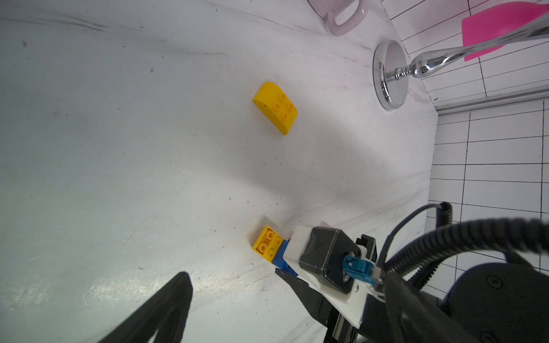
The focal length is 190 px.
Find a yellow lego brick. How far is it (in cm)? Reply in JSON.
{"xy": [271, 100], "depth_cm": 24.6}
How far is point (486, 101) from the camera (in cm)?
63.7
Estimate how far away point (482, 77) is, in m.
0.564
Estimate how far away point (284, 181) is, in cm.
28.5
